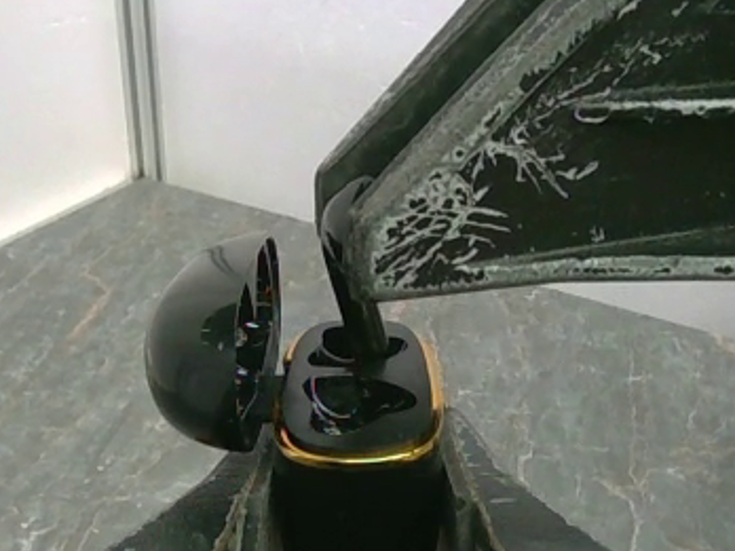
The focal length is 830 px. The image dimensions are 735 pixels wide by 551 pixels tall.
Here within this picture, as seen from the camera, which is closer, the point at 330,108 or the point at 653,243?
the point at 653,243

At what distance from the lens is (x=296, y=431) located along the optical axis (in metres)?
0.107

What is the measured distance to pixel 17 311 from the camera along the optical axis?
69.1 cm

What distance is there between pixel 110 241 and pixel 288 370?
73.2cm

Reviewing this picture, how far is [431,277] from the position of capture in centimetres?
11.5

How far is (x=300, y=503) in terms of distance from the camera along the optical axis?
107mm

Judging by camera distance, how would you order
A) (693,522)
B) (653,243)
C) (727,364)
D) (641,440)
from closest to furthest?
(653,243), (693,522), (641,440), (727,364)

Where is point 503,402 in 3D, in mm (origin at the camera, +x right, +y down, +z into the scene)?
(102, 96, 617)

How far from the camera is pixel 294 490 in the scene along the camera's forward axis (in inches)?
4.23

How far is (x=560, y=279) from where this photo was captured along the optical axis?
11.9cm

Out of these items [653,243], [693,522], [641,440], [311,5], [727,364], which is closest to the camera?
[653,243]

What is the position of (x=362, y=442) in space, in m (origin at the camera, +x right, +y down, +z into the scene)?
(-0.001, 0.022, 0.106)

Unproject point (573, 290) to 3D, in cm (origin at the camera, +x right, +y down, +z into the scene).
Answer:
(19.7, 1.5, 79.0)

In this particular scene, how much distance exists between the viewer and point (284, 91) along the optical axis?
874 mm

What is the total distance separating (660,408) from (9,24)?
668mm

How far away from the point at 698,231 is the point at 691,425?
0.531m

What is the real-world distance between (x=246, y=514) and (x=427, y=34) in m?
0.733

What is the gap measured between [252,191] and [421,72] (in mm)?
830

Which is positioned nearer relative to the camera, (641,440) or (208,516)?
(208,516)

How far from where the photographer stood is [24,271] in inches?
29.51

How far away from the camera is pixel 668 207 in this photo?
4.72 inches

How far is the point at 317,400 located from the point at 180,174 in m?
0.903

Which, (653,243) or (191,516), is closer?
(191,516)
